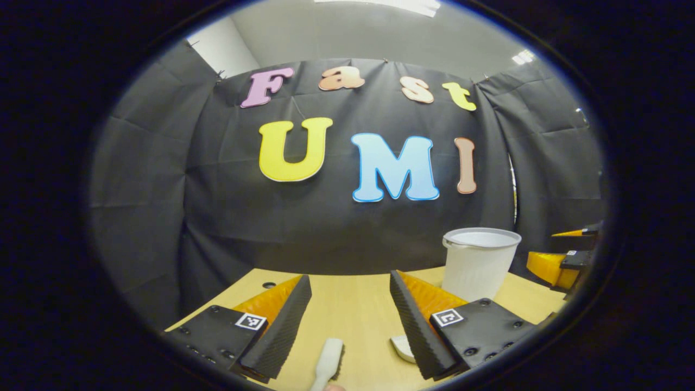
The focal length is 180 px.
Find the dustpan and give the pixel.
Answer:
[400, 347]

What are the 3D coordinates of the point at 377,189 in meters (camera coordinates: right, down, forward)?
(0.095, -0.031, 0.532)

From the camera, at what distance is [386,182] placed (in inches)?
20.92

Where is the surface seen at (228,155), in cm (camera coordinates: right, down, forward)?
(-45.2, -18.9, 53.4)

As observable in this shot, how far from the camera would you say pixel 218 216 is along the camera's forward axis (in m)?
0.54

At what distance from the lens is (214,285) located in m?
0.53

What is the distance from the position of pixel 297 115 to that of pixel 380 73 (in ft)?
1.38

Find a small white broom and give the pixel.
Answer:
[329,363]

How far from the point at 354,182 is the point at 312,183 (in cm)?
13.4

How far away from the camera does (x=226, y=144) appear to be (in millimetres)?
535

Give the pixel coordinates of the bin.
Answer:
(477, 260)

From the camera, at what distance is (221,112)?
0.54 meters

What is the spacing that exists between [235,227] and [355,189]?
1.521ft

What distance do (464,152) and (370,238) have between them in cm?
51.4

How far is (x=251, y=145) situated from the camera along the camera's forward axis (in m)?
0.54

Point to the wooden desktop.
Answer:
[353,304]

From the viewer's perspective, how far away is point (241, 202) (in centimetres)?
53.6

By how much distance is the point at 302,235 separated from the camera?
1.768ft
